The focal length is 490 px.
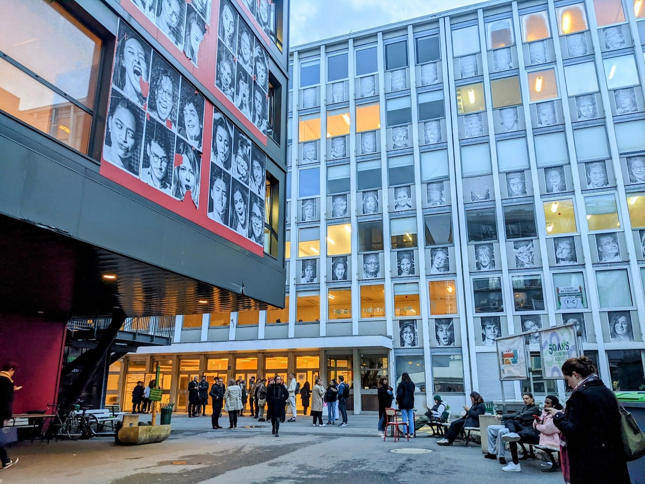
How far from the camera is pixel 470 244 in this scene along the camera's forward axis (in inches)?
1011

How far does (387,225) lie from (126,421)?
1811 centimetres

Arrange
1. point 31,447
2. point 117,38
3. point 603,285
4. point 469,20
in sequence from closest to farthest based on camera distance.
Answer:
point 117,38, point 31,447, point 603,285, point 469,20

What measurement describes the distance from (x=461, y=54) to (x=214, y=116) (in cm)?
2101

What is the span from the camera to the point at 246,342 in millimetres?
27141

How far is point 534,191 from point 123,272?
70.6 feet

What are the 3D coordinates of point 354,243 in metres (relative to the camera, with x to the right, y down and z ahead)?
(1.82, 0.08, 27.70)

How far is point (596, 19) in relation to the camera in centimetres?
2666

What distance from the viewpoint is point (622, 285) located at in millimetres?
23219

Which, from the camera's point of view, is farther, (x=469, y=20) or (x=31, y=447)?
(x=469, y=20)

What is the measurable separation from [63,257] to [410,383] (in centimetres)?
964

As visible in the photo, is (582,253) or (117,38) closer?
(117,38)

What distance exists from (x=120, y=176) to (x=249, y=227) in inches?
194

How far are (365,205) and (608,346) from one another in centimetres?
1408

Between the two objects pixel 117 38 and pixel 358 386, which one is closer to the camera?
pixel 117 38

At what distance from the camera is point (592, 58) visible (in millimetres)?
26219

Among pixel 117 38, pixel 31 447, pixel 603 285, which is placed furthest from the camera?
pixel 603 285

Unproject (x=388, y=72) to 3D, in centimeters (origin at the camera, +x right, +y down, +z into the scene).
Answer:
(409, -1041, 2998)

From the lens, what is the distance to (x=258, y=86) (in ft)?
50.1

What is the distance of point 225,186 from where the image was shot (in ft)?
42.0

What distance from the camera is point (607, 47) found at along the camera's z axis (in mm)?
26156

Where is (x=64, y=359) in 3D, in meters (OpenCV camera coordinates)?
(-10.30, 4.68, 19.42)

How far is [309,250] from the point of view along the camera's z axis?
28672 mm
